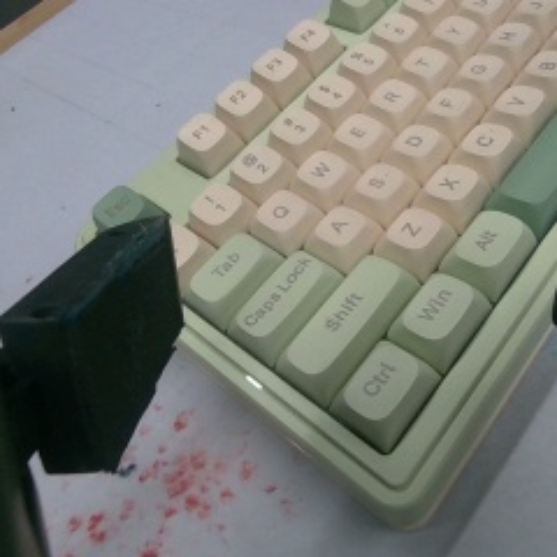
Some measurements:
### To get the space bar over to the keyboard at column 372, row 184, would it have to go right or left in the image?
left

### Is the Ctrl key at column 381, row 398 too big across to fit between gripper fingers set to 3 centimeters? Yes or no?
no

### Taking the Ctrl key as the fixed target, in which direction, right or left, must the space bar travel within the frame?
left

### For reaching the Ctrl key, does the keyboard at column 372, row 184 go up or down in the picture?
down

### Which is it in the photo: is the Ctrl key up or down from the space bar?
down

